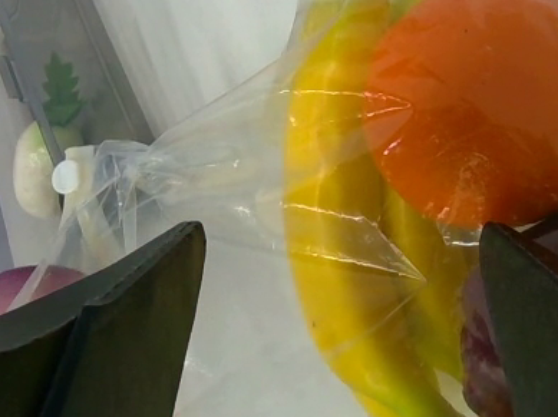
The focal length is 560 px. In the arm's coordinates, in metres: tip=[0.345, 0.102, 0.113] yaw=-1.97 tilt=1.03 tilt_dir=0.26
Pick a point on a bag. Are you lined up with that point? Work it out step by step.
Bag: pixel (445, 96)
Spot straight below the gripper: (530, 185)
Offset right in the image ≈ 0.016 m, after correcting for the viewing angle (in raw pixels, the point is left of the landing spot)
Offset up in the image ≈ 0.036 m
Image right, in the arm's axes = (cos(yaw), sin(yaw)) = (cos(-1.97), sin(-1.97)) = (-0.389, -0.921)
Image up, in the arm's axes = (-sin(yaw), cos(yaw)) = (0.921, -0.389)
Move = offset right × image right + offset up × image up = 0.016 × (-0.389, -0.921) + 0.036 × (0.921, -0.389) = (0.027, -0.029) m
New position = tip + move = (0.345, 0.102) + (0.027, -0.029) = (0.372, 0.073) m
Distance to move = √(0.027² + (-0.029)²) = 0.040 m
Lined up (within 0.02 m)? 0.040 ≥ 0.02, so no
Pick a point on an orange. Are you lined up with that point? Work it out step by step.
Orange: pixel (495, 103)
Spot straight below the gripper: (530, 185)
Offset right in the image ≈ 0.027 m, after correcting for the viewing angle (in raw pixels, the point is left of the landing spot)
Offset up in the image ≈ 0.034 m
Image right, in the arm's axes = (cos(yaw), sin(yaw)) = (cos(-1.97), sin(-1.97)) = (-0.389, -0.921)
Image up, in the arm's axes = (-sin(yaw), cos(yaw)) = (0.921, -0.389)
Move = offset right × image right + offset up × image up = 0.027 × (-0.389, -0.921) + 0.034 × (0.921, -0.389) = (0.021, -0.038) m
New position = tip + move = (0.345, 0.102) + (0.021, -0.038) = (0.366, 0.064) m
Distance to move = √(0.021² + (-0.038)²) = 0.043 m
Lined up (within 0.02 m)? 0.043 ≥ 0.02, so no
